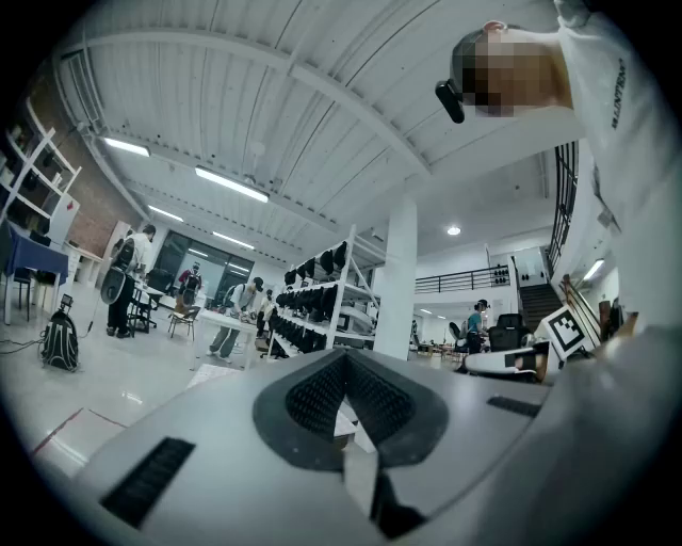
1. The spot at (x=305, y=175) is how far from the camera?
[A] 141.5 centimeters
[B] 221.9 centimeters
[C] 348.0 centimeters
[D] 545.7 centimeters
[B]
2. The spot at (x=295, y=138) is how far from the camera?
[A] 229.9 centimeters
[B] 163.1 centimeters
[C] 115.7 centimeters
[B]
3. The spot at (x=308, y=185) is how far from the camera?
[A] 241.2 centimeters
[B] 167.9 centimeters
[A]
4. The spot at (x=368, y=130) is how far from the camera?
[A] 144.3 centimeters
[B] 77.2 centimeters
[A]
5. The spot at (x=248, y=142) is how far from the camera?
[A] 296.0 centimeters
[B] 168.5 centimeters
[B]
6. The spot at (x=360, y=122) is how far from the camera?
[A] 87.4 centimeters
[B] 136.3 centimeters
[B]
